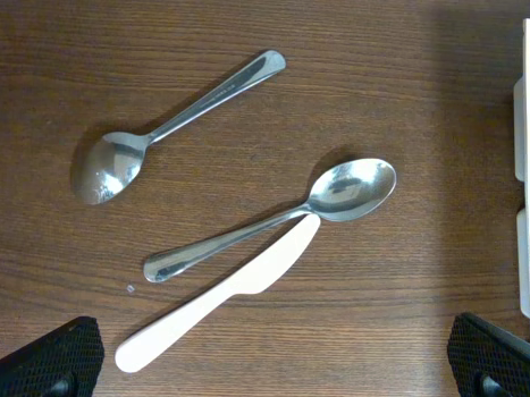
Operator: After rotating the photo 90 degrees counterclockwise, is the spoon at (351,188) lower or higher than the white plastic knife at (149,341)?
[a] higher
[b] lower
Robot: a
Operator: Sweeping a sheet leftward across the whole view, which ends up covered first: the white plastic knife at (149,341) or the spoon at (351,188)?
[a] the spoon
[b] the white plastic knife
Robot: a
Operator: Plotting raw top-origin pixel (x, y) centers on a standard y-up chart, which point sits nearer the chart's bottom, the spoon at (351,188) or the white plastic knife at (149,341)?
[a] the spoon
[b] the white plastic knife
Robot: a
